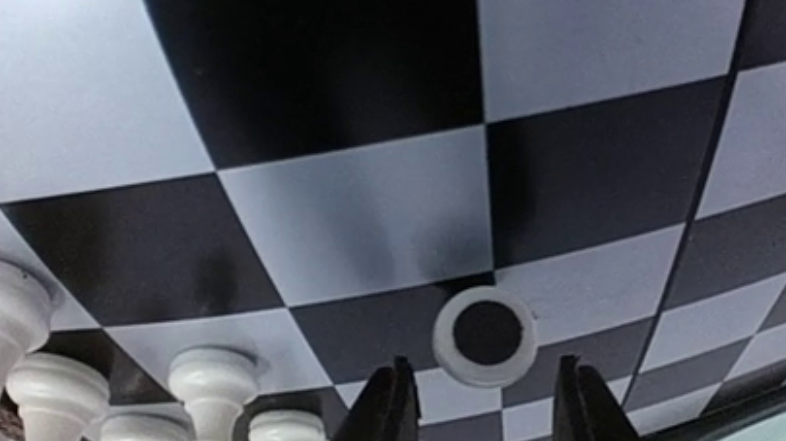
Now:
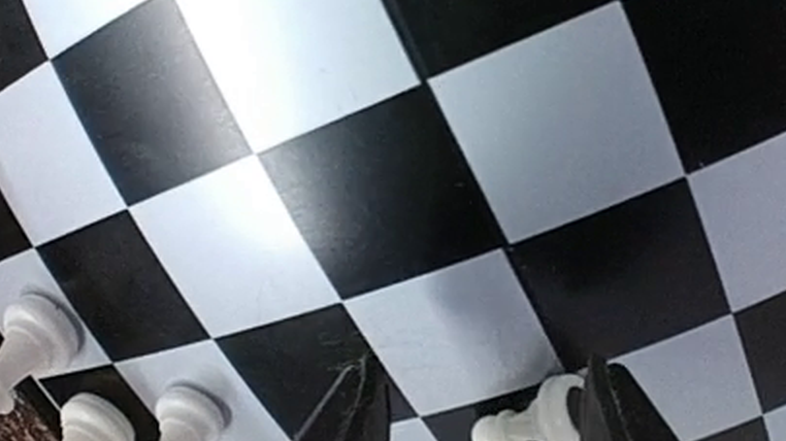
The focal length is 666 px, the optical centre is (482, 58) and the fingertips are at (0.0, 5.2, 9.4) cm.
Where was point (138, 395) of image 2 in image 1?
[137, 360]
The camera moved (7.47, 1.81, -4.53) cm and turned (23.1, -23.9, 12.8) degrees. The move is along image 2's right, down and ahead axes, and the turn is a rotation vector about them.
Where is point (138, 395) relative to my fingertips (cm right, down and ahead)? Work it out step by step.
Match in image 1: (137, 360)
Lens distortion: large, but it mostly cancels out here
Corrected for the turn = (137, 360) rotated by (-23.1, 23.9, -12.8) degrees = (507, 776)
Parallax in y = 776 − 395 = 381 px
Pixels from centre = 776 − 58 = 718 px
Depth = (focal length × move down − pixels from centre × move ahead) / parallax = (666 × 1.81 − 718 × (-4.53)) / 381 = (1205.46 − (-3252.54)) / 381 = 4458 / 381 = 11.7 cm
Right of the camera ≈ -7.4 cm
Down from the camera ≈ 7.2 cm
From the fingertips = (right, down, depth) − fingertips = (-7.4, 7.2, 11.7) − (0.0, 5.2, 9.4) = (-7.4, 2.0, 2.3) cm
If I closed now, would that point be between the fingertips? no
